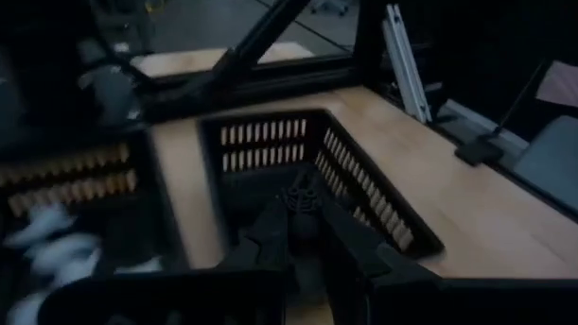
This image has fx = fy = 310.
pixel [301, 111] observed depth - 25.9 cm
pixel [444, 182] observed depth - 28.8 cm
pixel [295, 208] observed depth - 9.8 cm
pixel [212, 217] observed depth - 22.7 cm
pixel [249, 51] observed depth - 31.5 cm
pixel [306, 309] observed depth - 18.2 cm
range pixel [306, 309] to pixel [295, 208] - 11.1 cm
